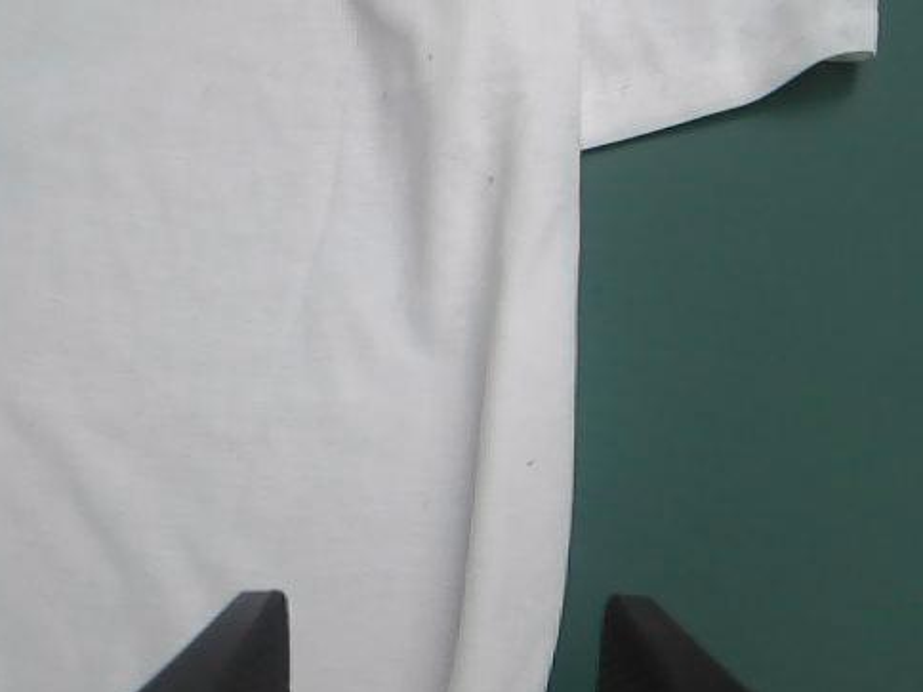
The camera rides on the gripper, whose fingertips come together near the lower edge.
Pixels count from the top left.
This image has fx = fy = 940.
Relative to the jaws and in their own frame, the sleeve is 8.9 centimetres right, 7.1 centimetres up and 29.4 centimetres forward.
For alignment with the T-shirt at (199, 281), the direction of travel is left.
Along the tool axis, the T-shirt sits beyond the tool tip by 25.4 centimetres.
